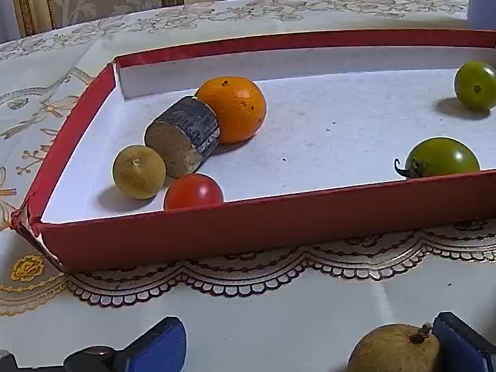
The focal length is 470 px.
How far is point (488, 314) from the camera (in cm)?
16.7
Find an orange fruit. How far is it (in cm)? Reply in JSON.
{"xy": [236, 101], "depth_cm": 25.0}
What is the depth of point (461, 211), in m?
0.202
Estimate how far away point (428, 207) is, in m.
0.194
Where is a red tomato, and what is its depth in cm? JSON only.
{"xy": [191, 190], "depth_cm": 19.3}
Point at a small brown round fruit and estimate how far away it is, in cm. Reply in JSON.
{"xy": [394, 367], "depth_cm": 12.2}
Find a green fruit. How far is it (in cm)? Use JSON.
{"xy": [480, 90], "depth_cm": 28.0}
